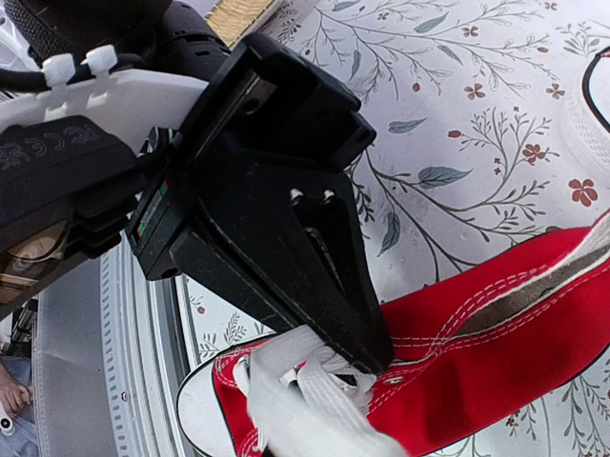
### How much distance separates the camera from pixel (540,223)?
136 mm

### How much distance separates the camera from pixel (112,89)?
67 mm

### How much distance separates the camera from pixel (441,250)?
162 mm

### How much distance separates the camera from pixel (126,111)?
77 mm

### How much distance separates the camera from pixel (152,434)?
231 mm

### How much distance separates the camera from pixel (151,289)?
291 mm

